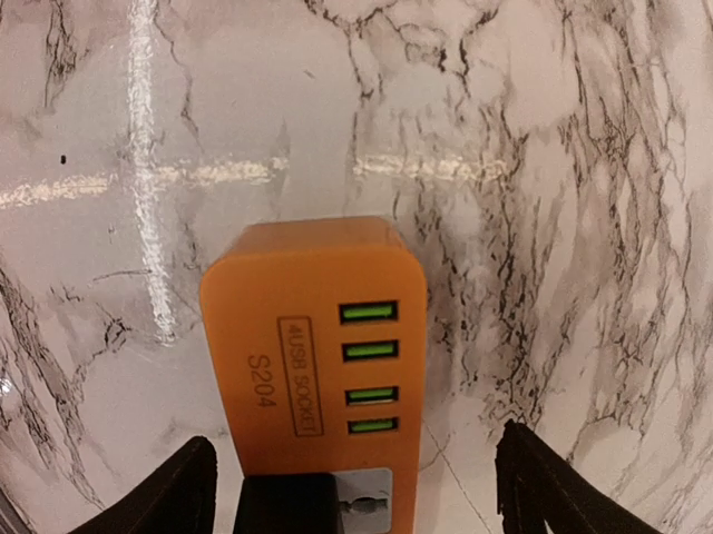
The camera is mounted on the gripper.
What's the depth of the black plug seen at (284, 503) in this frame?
8.4 cm
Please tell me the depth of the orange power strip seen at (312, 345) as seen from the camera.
8.1 cm
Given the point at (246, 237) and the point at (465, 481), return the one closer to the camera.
the point at (246, 237)
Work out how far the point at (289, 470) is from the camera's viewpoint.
9.1 cm
